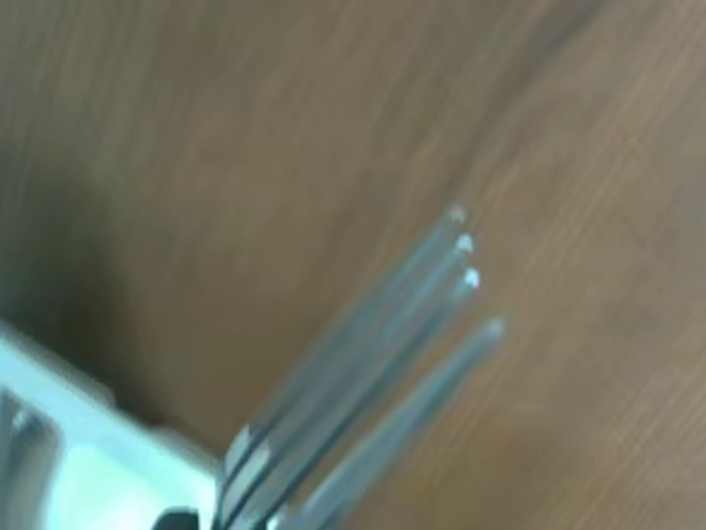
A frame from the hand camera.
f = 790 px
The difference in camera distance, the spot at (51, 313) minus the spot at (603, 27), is 84 millimeters.
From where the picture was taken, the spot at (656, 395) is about 252 millimeters away.
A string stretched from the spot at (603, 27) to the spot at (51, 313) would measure 233 millimeters.
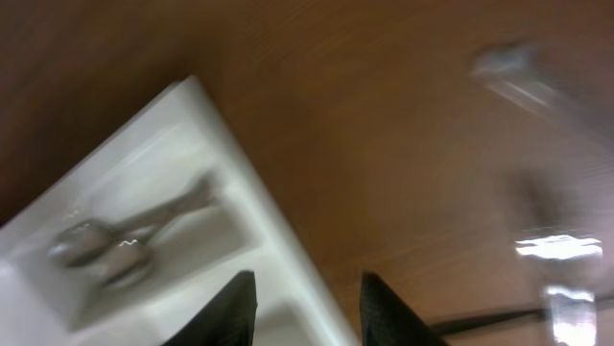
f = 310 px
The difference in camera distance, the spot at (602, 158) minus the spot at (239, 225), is -70 millimeters.
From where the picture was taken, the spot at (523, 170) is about 201 millimeters away.
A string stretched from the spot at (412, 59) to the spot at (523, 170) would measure 103 millimeters.
